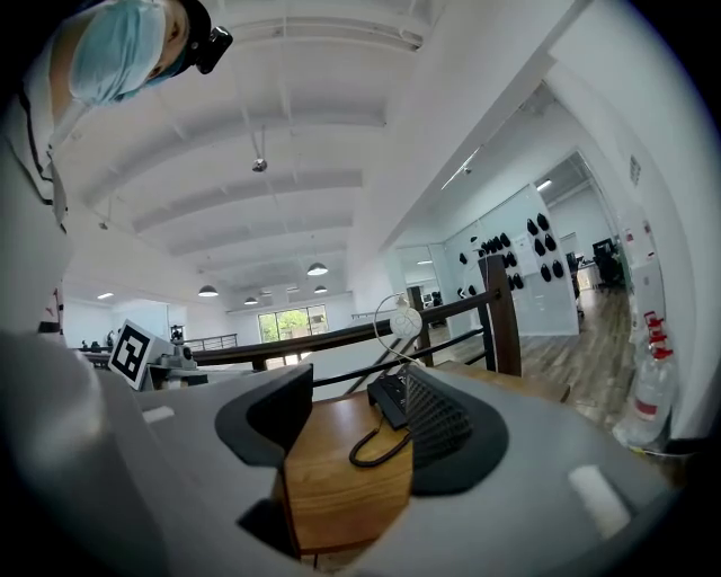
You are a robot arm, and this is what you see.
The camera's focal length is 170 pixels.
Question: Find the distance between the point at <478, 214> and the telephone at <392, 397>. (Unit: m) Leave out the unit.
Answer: 4.09

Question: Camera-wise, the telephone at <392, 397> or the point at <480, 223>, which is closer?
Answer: telephone at <392, 397>

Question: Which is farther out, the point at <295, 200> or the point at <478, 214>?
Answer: point at <295, 200>

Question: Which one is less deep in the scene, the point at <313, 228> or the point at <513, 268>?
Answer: point at <513, 268>

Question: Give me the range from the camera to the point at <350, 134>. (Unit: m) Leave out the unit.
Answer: 2.43

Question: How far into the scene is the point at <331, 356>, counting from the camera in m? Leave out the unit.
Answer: 2.26

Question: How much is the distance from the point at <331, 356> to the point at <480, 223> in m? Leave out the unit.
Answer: 3.98

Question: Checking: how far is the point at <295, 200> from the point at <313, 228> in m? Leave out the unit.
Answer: 1.18

